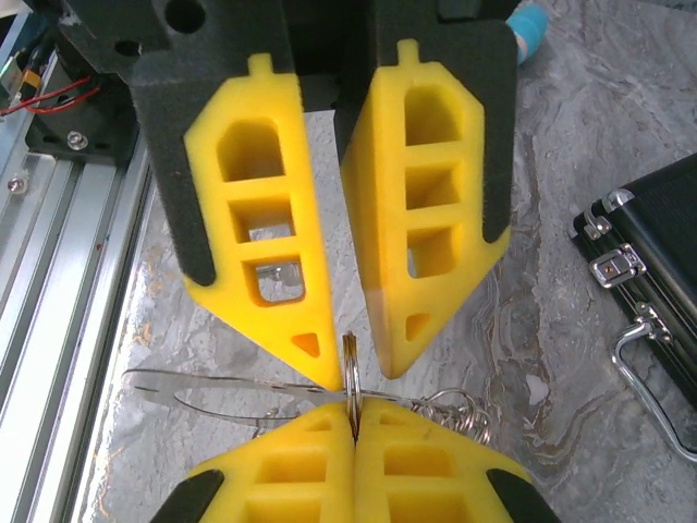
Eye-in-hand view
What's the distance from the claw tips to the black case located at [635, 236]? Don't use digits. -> twelve inches
